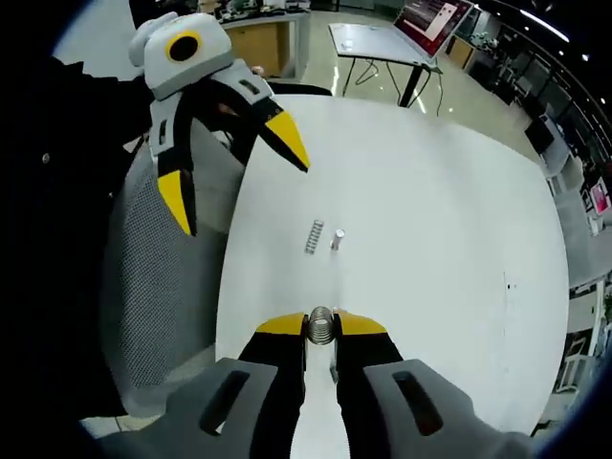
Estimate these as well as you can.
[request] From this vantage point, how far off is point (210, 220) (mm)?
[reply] 309 millimeters
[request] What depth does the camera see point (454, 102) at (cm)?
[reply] 181.6 centimeters
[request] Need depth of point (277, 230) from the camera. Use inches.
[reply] 12.5 inches
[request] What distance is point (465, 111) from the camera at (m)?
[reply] 1.769 meters
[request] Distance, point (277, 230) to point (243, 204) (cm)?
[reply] 8.1 centimeters
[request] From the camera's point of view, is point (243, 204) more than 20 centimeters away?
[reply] yes
